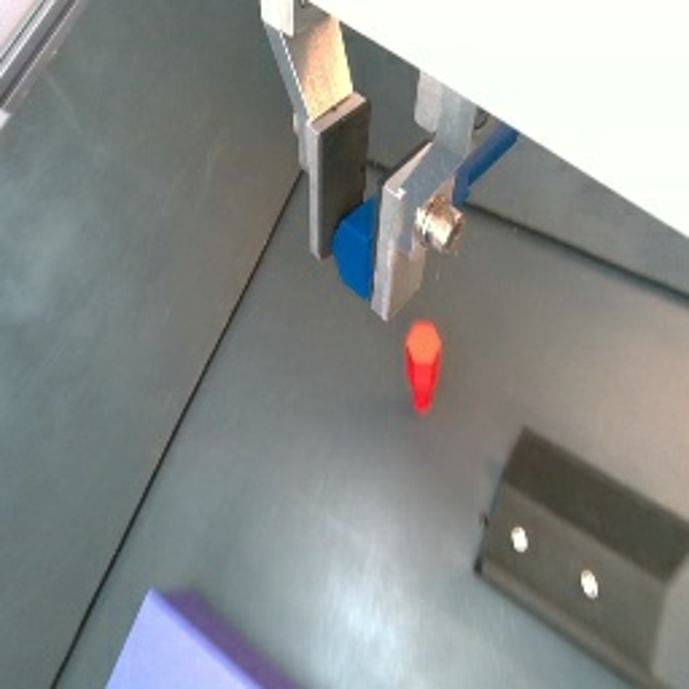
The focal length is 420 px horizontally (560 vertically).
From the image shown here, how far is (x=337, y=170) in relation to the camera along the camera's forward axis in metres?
0.135

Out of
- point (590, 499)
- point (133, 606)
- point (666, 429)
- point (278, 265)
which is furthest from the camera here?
point (278, 265)

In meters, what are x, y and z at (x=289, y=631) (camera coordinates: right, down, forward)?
(-0.037, 0.169, 0.333)

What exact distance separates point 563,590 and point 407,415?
0.150m

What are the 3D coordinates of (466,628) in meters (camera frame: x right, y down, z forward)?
(0.098, 0.158, 0.314)

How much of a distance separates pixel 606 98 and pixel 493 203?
0.362m

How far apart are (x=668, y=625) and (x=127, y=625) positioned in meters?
0.417

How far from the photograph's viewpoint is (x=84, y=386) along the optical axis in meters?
0.348

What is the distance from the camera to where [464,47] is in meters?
0.072

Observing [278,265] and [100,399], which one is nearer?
[100,399]

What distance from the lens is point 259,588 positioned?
1.136 ft

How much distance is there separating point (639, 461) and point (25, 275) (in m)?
0.489

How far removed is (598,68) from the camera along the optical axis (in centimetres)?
6.1

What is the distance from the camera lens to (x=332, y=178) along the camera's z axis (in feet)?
0.441

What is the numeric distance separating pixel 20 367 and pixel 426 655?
352 mm

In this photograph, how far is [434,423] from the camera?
14.19 inches

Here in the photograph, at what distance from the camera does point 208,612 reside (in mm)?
342

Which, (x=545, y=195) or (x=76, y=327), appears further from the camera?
(x=545, y=195)

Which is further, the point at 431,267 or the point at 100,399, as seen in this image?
the point at 431,267

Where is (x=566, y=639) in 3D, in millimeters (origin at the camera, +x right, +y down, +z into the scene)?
(166, 158, 301)

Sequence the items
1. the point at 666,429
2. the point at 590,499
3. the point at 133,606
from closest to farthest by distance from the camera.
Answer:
the point at 590,499
the point at 666,429
the point at 133,606

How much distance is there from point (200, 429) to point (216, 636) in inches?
5.51

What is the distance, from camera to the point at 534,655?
0.990ft
